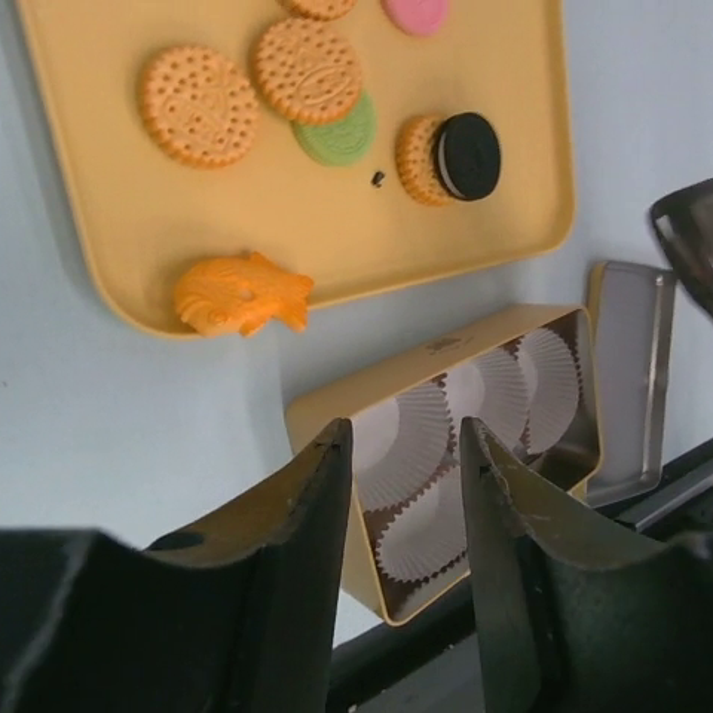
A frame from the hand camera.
> Is the orange cookie at pixel column 199, row 100 thinner than 1 in in width?
No.
> To put the orange cookie at pixel column 199, row 100 at the paper cup at pixel column 424, row 541, which way in the frame must it move? Answer with up or down.
Down.
> If the robot picked up the orange fish-shaped snack at pixel column 229, row 296, would it need to carry it left or right to reach the paper cup at pixel column 424, row 541?
Right.
> Would moving the orange cookie at pixel column 199, row 100 left or right bring it to the horizontal centre of the image?
Right.
> Is the width of the orange fish-shaped snack at pixel column 229, row 296 under 2 in?
Yes.
> Getting the tray at pixel column 153, row 214 to the paper cup at pixel column 424, row 541 means moving it which way on screen, right or left?
Right.
> Given the tray at pixel column 153, row 214, is the orange cookie at pixel column 199, row 100 down or up from it in the picture?
Up.
